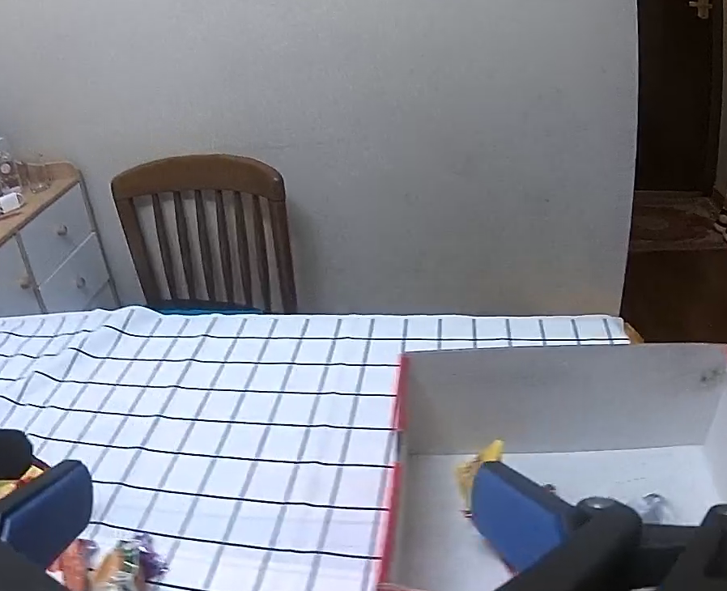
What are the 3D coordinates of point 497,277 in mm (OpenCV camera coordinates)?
(319, -45, 1411)

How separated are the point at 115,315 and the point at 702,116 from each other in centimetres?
296.9

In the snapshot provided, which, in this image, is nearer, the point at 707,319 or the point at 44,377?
the point at 44,377

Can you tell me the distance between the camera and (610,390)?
454 mm

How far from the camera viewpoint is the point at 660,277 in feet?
7.316

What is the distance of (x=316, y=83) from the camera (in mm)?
1215

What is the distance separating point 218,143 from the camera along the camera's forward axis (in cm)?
129.0

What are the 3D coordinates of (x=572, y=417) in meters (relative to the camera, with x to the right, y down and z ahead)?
(0.174, 0.097, 0.470)

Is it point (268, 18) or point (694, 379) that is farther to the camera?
point (268, 18)

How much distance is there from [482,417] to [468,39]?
0.927m

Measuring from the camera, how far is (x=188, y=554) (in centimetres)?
42.4

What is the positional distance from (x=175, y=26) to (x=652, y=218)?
230.5 cm

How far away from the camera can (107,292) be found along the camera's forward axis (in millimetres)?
1424

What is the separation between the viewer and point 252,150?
1295 mm

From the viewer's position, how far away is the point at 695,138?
2.705 meters

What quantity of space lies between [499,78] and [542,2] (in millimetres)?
192

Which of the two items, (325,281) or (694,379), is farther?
(325,281)

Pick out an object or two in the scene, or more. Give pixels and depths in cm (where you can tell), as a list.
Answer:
- sideboard [14,253]: 105.5 cm
- yellow packet [467,475]
- wooden chair [209,229]: 135.6 cm
